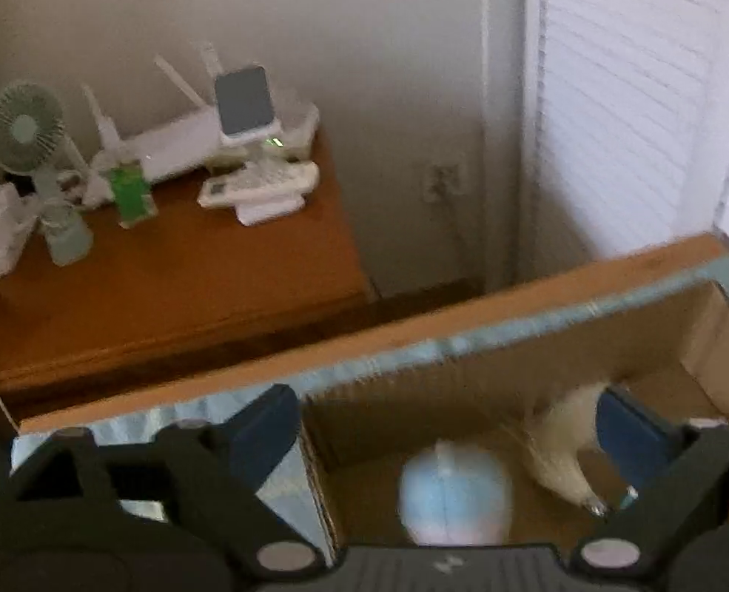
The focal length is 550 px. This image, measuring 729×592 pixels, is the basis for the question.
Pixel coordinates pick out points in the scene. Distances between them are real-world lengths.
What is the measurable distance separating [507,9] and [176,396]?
27.80 inches

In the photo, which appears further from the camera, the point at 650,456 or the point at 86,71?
the point at 86,71

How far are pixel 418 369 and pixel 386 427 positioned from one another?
0.039 m

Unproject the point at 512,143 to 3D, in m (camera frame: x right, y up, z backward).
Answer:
(0.245, 0.257, -0.882)

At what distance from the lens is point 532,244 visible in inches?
37.48

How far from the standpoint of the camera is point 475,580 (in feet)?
0.188

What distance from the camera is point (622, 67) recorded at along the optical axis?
1.767 ft

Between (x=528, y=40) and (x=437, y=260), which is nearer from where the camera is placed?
(x=528, y=40)

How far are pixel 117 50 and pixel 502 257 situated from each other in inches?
30.35

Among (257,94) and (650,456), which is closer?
(650,456)

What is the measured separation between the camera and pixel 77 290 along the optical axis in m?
0.545

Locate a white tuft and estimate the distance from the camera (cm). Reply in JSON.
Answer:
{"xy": [562, 444], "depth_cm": 26.5}

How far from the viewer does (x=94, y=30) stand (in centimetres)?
64.1

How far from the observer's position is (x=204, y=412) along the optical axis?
333 mm

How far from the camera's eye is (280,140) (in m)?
0.660

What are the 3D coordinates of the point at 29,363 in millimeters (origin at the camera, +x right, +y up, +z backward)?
(-335, -70, -472)

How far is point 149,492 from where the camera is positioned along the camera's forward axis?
8.4 cm

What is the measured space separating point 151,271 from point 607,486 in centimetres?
47.1
